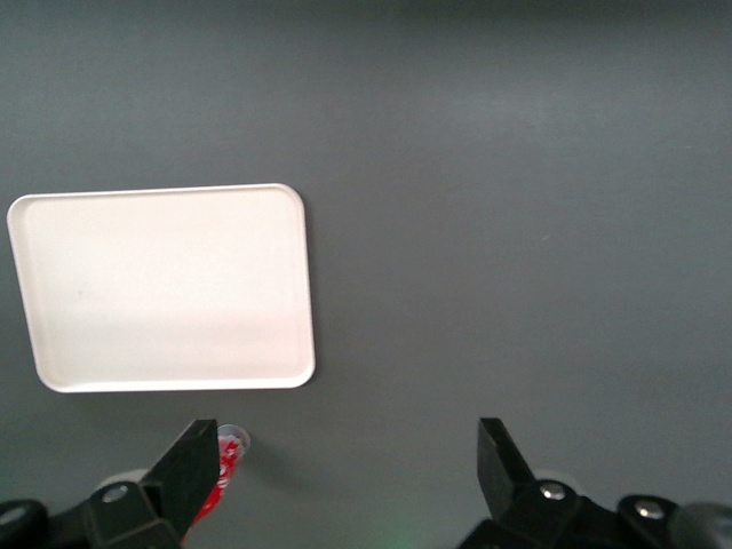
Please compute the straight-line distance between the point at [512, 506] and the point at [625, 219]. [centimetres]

55 cm

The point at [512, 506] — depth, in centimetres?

9 cm

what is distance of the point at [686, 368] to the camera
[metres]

0.58 m

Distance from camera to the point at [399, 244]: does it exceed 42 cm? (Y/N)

Y

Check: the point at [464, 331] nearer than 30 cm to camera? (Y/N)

N

